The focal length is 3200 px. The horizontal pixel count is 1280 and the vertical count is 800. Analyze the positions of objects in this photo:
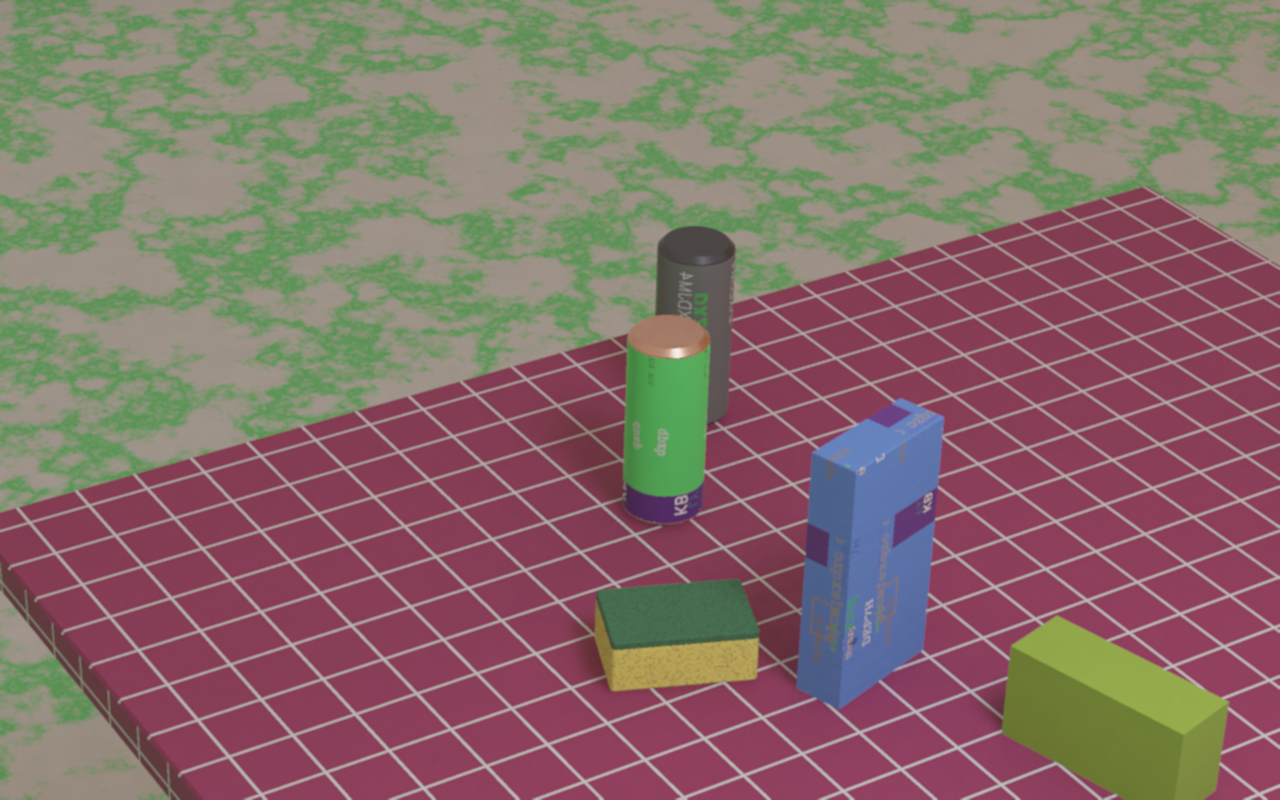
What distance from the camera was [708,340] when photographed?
205.1 centimetres

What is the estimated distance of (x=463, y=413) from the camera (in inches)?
87.36

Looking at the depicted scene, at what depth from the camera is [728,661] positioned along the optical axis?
1.94m

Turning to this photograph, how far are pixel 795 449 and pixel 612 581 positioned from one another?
20.9cm

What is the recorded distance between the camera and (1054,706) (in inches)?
73.81

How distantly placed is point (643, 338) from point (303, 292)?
168.5 centimetres

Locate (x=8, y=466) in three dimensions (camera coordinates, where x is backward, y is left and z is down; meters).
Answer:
(-3.337, 0.659, 0.069)

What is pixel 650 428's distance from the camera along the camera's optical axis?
206.1cm

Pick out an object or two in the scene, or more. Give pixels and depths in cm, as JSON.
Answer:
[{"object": "box", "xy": [868, 551], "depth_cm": 188.8}, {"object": "block", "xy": [1112, 715], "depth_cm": 184.4}]

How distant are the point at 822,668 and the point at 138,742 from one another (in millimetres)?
411

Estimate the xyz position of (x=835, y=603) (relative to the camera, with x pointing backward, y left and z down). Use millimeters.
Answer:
(-1896, -116, 121)

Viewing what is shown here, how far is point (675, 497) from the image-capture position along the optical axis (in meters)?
2.09

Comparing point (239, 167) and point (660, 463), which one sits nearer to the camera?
point (660, 463)

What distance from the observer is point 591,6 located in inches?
173.78

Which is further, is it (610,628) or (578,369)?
(578,369)

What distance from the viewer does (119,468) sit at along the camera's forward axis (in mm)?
3340

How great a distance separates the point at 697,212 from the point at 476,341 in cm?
41.8

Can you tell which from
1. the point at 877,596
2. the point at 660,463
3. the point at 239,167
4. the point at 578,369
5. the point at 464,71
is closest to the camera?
the point at 877,596
